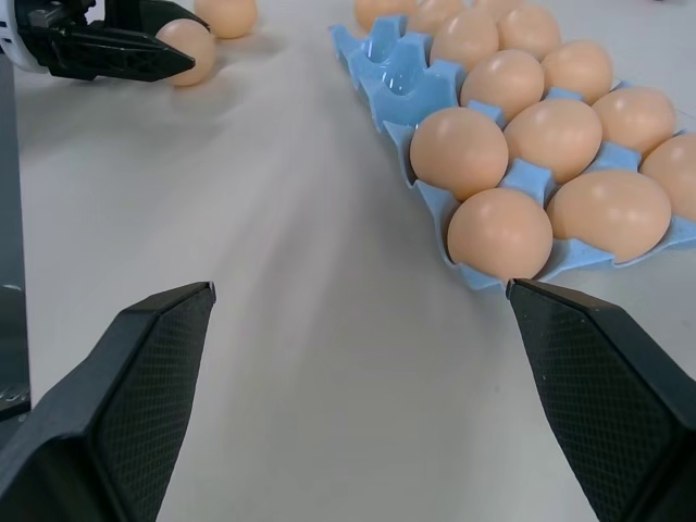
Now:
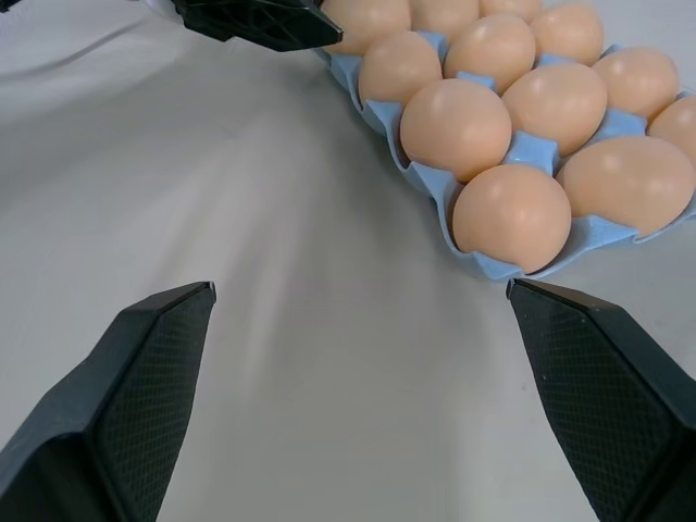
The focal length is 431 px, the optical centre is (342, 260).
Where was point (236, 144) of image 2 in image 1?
[266, 151]
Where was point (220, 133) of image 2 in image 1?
[253, 141]
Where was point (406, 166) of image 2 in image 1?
[412, 184]
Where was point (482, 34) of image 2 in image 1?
[495, 67]
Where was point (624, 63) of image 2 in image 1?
[625, 101]
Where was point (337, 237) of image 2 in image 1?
[347, 242]
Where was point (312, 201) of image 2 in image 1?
[328, 208]
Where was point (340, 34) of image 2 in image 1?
moved
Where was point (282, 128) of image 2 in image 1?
[308, 140]
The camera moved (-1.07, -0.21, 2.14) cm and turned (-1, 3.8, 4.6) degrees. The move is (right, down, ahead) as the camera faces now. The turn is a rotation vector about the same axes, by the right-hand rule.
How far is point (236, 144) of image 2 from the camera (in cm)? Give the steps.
Same point in image 1: (266, 151)
Lens distortion: small
Corrected for the turn = (266, 151) rotated by (1, -3.8, -4.6) degrees = (227, 149)
Parallax in x = 227 - 236 = -9 px, too small to triangulate
Depth by eye ≈ 23.3 cm
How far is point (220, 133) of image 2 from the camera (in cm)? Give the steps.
Same point in image 1: (253, 141)
Lens distortion: small
Corrected for the turn = (253, 141) rotated by (1, -3.8, -4.6) degrees = (212, 140)
Parallax in x = 212 - 220 = -8 px, too small to triangulate
Depth by eye ≈ 23.8 cm
